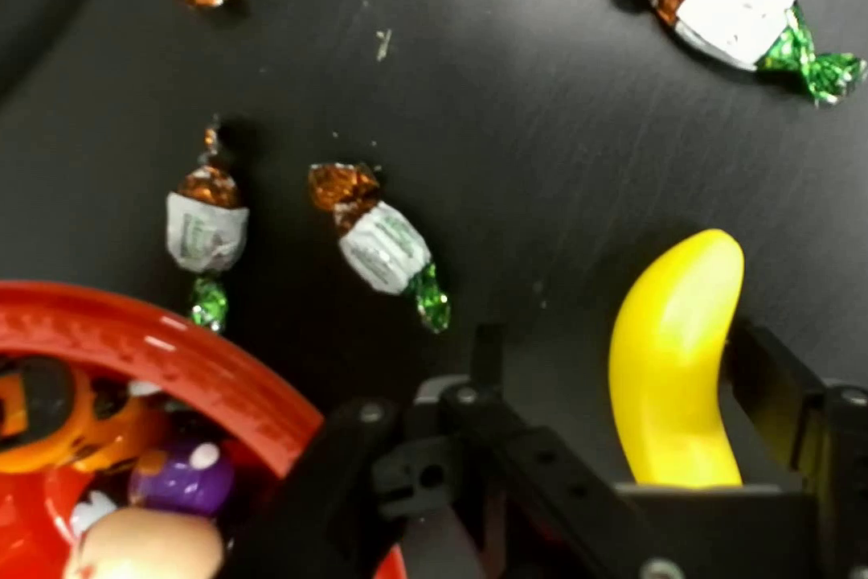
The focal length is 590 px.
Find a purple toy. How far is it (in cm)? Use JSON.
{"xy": [182, 475], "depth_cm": 16.7}
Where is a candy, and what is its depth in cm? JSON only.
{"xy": [382, 246], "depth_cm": 15.8}
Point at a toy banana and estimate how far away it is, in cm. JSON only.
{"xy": [676, 314], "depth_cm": 15.2}
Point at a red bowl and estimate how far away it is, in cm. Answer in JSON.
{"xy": [90, 326], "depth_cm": 13.4}
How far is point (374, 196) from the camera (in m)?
0.169
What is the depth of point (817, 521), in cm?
8.2
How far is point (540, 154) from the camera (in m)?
0.161
